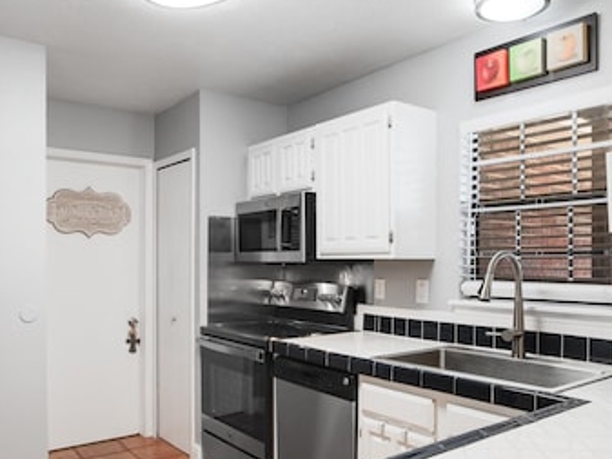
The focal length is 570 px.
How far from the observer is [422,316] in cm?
295

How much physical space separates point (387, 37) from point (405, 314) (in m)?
1.44

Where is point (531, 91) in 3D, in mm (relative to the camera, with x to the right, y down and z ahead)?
(1021, -620, 2584)

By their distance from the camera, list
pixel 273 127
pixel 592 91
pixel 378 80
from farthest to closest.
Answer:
pixel 273 127
pixel 378 80
pixel 592 91

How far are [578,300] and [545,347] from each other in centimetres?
24

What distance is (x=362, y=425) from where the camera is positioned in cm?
242

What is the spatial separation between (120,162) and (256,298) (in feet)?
4.86

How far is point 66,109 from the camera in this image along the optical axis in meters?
4.08

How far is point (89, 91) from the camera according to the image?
3.85m

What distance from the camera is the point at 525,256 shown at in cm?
259

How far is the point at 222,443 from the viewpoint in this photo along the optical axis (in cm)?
339

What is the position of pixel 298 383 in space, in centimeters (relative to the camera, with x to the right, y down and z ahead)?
(-3, 78, 280)

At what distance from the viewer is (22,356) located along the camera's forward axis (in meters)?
2.88

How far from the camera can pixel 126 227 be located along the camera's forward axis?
429 cm

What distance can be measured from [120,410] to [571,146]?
3.54 meters

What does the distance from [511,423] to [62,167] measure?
3618mm

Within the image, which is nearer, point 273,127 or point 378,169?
point 378,169

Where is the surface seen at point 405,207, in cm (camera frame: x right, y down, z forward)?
(50, -10, 283)

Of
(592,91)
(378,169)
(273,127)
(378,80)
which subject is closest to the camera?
(592,91)

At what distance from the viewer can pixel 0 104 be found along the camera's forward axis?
2.91 m

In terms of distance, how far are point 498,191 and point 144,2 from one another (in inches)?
72.1

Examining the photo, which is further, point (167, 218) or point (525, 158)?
point (167, 218)

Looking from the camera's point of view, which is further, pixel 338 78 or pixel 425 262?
pixel 338 78
